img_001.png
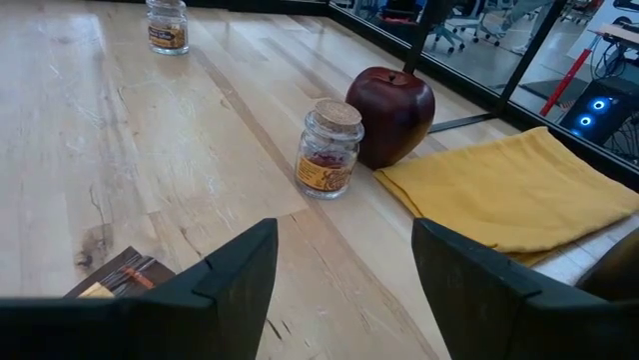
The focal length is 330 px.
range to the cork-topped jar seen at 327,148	0.20 m
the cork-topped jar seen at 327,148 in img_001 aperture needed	0.04 m
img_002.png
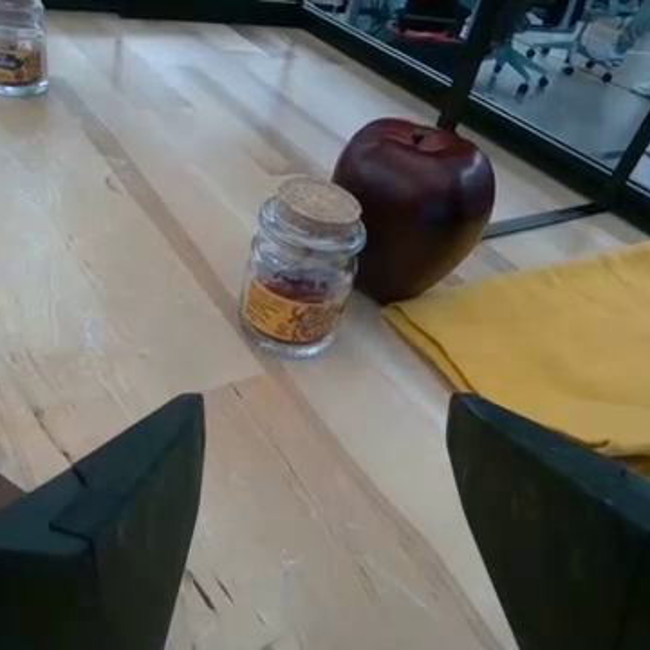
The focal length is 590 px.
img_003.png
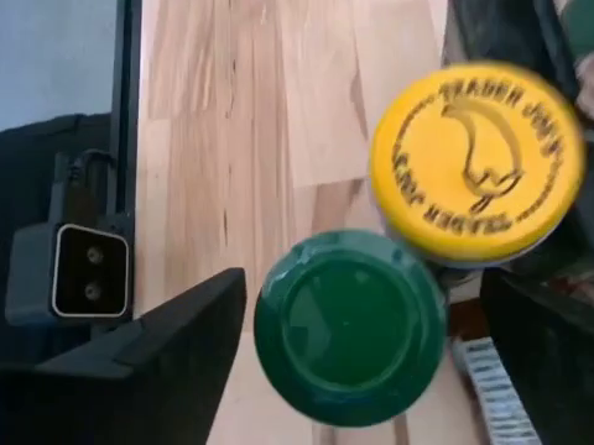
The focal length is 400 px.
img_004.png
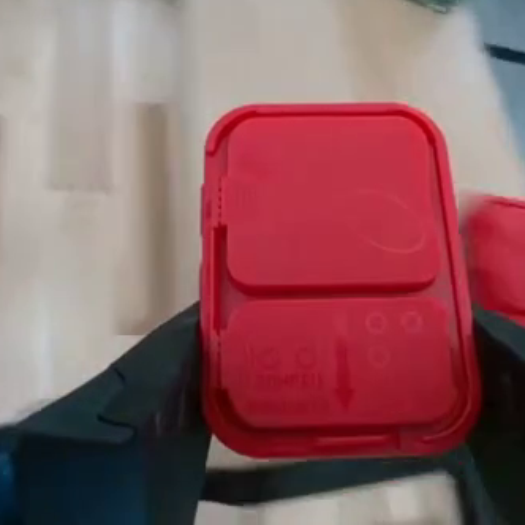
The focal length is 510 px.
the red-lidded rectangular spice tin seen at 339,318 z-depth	0.09 m
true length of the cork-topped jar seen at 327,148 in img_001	0.07 m
